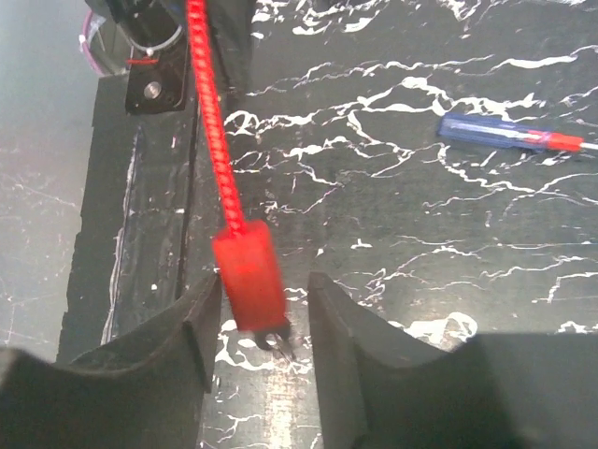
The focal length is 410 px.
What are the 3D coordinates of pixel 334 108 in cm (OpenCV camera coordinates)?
(3.4, -10.9, 38.8)

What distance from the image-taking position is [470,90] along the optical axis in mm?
368

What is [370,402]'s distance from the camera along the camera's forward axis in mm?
70

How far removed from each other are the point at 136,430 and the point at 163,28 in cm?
44.9

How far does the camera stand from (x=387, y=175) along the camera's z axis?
36.0 centimetres

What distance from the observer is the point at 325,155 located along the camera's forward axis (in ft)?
1.23

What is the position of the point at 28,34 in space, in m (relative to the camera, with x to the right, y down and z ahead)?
(-0.356, -0.251, 0.507)

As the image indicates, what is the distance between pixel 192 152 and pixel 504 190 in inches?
11.35

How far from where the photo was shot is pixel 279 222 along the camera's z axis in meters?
0.37

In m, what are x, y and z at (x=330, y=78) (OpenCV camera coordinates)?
(0.030, -0.143, 0.399)

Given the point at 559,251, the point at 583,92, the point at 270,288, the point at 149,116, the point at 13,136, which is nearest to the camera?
the point at 270,288

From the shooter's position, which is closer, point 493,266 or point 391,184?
point 493,266

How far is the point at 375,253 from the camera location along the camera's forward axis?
0.34 m

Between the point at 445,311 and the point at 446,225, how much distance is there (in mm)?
68

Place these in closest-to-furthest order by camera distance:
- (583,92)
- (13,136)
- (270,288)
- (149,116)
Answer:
(270,288), (583,92), (149,116), (13,136)

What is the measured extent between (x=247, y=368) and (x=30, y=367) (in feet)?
1.05

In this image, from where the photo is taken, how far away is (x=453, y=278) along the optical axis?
1.070 ft

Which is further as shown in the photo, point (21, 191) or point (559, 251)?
point (21, 191)

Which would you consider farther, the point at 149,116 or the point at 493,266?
the point at 149,116

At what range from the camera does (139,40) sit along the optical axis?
427 millimetres

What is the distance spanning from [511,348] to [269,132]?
37.4cm

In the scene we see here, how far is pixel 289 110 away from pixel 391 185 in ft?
0.41

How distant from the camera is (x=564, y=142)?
32.4 centimetres
